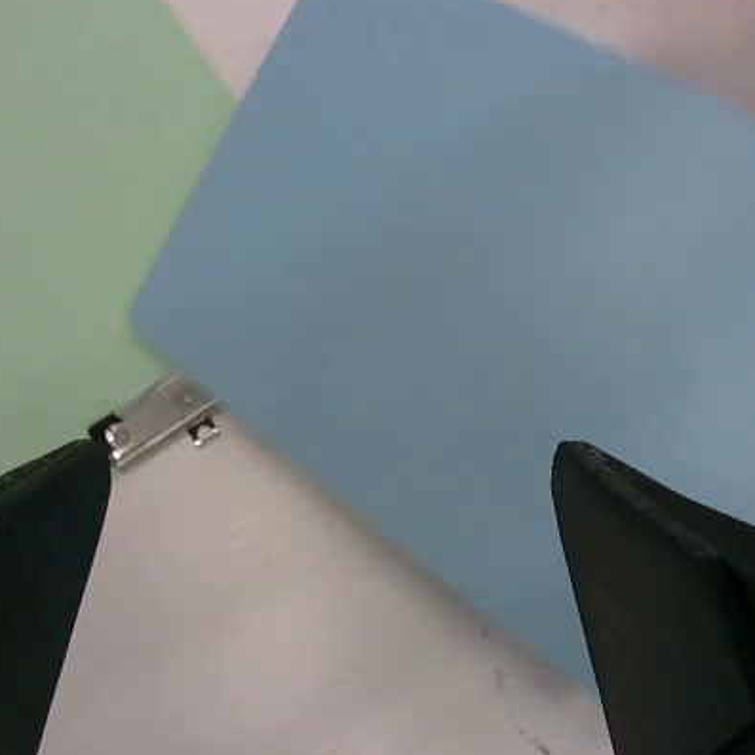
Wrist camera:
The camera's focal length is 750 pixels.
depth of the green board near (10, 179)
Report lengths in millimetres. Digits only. 407
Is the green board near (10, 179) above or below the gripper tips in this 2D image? above
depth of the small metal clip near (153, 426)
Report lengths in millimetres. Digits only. 372
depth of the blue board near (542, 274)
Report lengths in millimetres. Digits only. 290
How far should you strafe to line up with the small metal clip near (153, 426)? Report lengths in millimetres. 96 left
